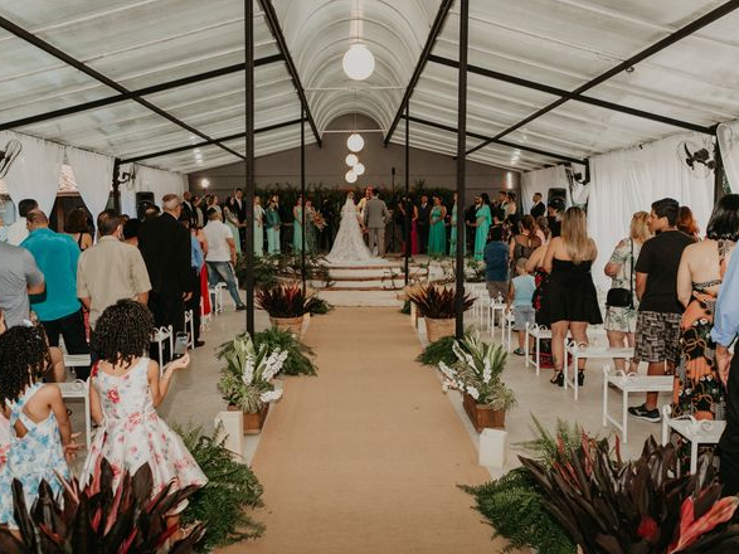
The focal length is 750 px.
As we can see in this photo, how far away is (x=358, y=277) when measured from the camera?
48.6 feet

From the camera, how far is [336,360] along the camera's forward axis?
321 inches

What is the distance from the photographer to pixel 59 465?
3.09 meters

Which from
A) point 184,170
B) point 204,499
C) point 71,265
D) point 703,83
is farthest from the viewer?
point 184,170

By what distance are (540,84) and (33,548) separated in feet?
31.4

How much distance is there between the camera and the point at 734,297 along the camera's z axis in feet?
10.3

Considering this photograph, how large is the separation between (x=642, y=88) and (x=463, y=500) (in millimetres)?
6983

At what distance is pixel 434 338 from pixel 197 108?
7.24m

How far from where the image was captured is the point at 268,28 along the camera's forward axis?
10.1m

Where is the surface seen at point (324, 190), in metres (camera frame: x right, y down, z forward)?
(-1.34, -2.54, 22.15)

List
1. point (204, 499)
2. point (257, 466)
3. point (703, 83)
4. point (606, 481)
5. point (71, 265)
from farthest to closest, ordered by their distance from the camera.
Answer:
point (703, 83) → point (71, 265) → point (257, 466) → point (204, 499) → point (606, 481)

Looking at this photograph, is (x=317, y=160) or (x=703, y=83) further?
(x=317, y=160)

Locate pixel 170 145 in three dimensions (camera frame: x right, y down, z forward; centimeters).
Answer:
(-441, -292, 1663)

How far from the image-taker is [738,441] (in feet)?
10.7

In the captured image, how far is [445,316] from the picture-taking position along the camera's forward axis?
8738 millimetres

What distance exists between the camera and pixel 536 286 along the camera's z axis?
780 centimetres

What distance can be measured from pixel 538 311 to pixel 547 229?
4.18 feet

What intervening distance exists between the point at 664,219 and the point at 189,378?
442 cm

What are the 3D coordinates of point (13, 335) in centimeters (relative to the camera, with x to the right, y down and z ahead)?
(-144, 24, 305)

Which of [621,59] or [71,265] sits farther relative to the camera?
[621,59]

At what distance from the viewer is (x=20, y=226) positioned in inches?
409

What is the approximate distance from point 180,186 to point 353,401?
17795 millimetres
